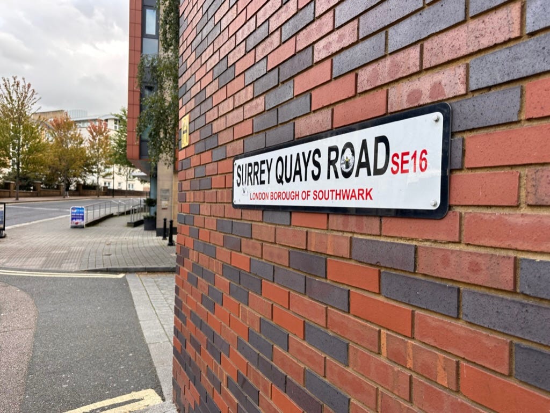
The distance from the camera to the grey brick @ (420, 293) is 119 centimetres.
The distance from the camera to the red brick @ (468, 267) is 110 centimetres.
